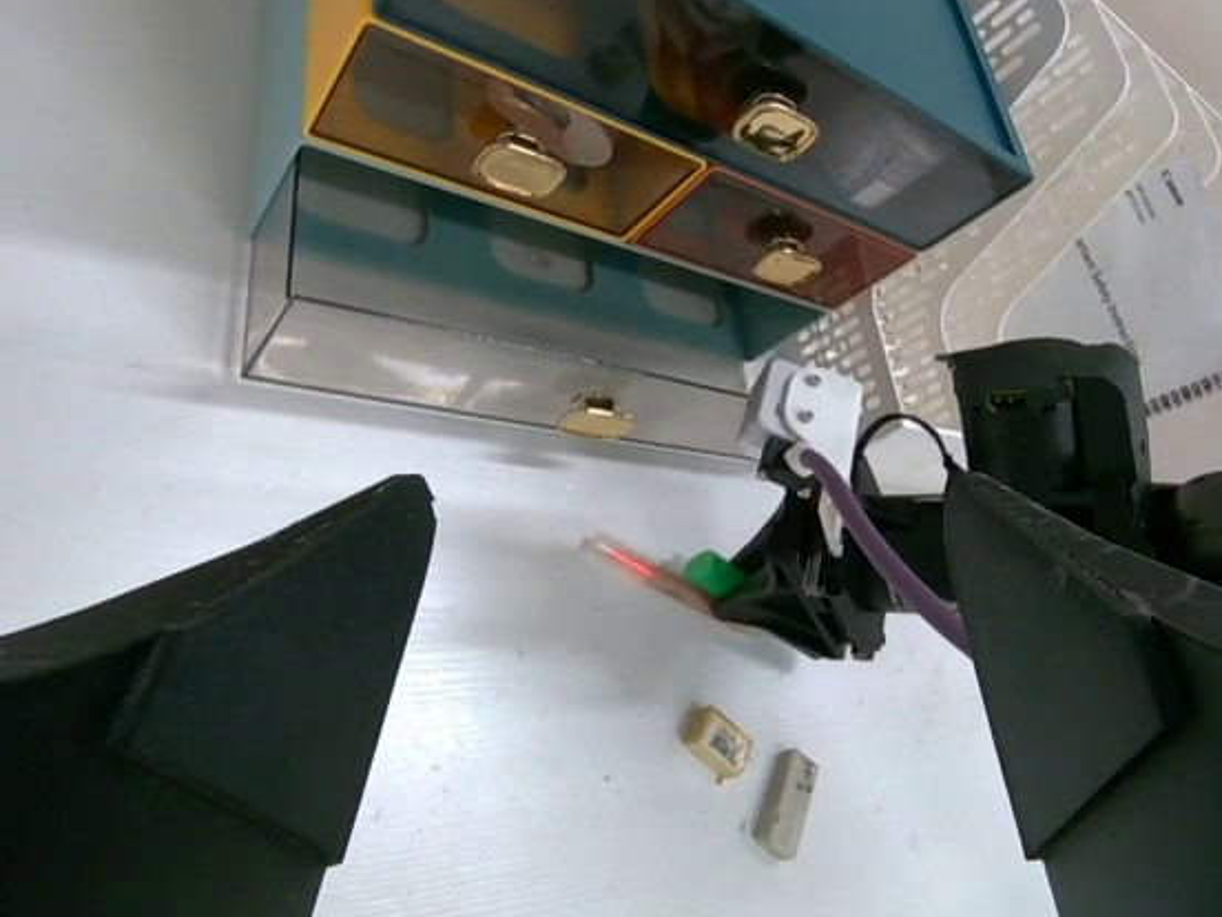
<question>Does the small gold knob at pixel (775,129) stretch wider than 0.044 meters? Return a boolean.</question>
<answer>False</answer>
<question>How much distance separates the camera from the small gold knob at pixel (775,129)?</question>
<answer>0.377 meters</answer>
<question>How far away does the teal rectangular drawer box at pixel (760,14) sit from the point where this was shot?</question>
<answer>0.339 meters</answer>
